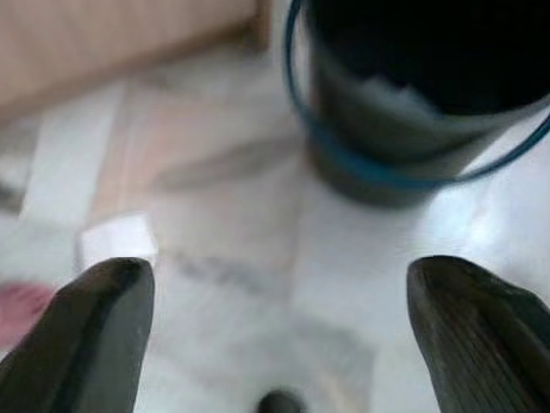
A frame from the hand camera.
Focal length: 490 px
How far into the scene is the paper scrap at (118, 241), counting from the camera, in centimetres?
67.9 centimetres.
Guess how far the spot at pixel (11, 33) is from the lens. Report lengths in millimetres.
589 millimetres.
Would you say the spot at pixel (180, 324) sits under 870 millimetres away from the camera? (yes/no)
Yes.
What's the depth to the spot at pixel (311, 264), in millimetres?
689 millimetres.
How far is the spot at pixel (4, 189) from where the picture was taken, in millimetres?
732 millimetres.
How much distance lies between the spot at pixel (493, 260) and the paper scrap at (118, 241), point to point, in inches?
21.2 inches.
